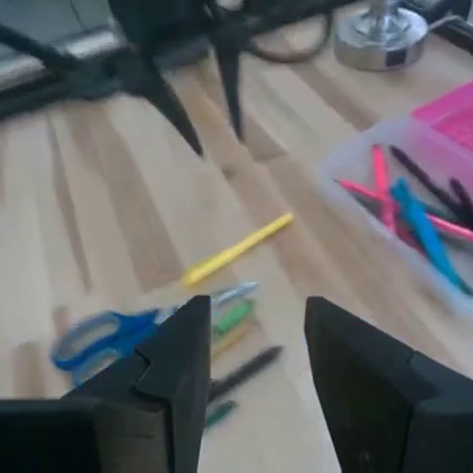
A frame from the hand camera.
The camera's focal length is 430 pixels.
the blue pen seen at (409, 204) lateral side vs the fingertips ... right
the yellow pencil seen at (208, 267) lateral side vs the fingertips ... left
finger-to-green marker seen at (239, 310) gap (m) ... 0.285
lens-to-yellow pencil seen at (208, 267) distance (m) ... 0.423
lens-to-blue pen distance (m) ... 0.413
